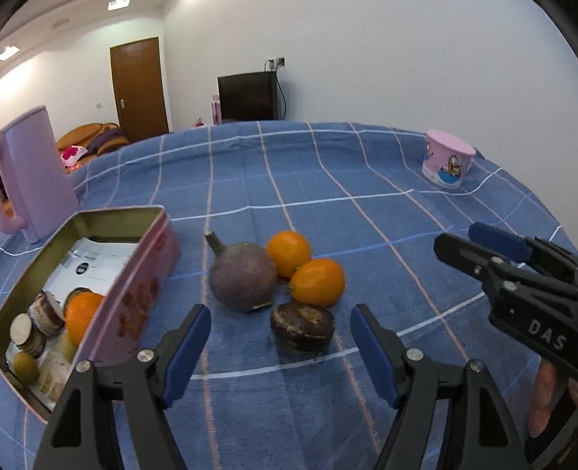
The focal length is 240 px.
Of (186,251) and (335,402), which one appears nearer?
(335,402)

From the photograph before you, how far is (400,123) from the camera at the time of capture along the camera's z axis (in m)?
0.987

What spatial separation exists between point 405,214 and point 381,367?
0.779 ft

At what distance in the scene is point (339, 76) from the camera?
3.652ft

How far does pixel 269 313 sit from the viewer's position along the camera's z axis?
16.1 cm

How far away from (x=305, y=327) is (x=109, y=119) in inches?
175.12

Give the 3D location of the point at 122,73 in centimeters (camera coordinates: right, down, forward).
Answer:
(-271.2, -275.8, 246.7)

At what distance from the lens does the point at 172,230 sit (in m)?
0.195

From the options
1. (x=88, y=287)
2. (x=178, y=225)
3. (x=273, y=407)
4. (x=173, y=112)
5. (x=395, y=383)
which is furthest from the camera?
(x=173, y=112)

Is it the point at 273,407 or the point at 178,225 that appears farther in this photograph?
the point at 178,225

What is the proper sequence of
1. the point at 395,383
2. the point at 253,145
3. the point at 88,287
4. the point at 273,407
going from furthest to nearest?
the point at 253,145
the point at 88,287
the point at 273,407
the point at 395,383

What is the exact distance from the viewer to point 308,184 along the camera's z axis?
0.325m

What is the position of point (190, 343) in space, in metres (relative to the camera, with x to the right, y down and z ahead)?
(-0.039, 0.043, 0.082)

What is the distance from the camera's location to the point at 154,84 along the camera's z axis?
3017 millimetres

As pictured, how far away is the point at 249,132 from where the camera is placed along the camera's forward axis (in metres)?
0.377

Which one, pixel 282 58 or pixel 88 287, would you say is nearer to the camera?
pixel 88 287

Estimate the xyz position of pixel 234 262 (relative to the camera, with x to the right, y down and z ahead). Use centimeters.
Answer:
(-3.4, 1.7, 14.4)

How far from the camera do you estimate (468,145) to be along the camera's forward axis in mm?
331

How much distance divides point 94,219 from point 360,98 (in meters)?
1.305

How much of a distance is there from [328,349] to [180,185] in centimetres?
30.7

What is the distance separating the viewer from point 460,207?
0.298 m

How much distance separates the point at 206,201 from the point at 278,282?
0.163m

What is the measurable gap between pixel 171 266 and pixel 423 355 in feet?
0.659
